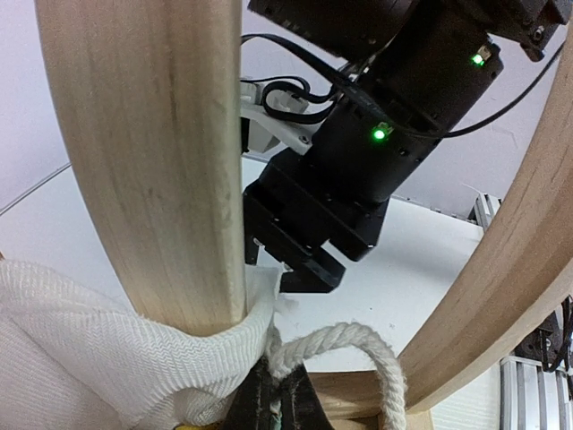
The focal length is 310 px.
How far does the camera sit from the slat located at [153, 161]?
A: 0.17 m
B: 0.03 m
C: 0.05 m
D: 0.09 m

C

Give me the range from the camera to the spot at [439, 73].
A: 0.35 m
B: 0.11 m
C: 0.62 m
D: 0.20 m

B

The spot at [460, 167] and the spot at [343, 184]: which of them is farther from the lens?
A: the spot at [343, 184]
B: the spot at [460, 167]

B

